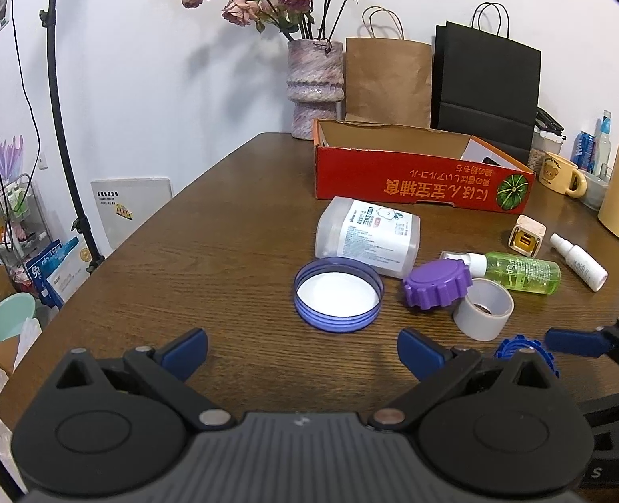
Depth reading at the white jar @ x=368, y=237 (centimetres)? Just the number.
23.0
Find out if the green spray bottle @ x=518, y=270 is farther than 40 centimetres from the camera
Nope.
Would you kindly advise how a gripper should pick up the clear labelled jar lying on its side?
Please grip it gently around its sides and keep it steady so that it doesn't roll away.
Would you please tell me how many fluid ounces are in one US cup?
Eight US fluid ounces.
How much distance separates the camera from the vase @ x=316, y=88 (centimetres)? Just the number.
58.0
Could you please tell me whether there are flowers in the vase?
Yes, there are flowers in the vase.
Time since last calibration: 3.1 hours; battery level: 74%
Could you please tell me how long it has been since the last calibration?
It has been 3.1 hours since the last calibration.
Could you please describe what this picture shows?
A robot gripper faces a brown wooden table holding a red cardboard box, a labelled jar, bottles, a purple lid and other small items, with paper bags and a vase of flowers behind them.
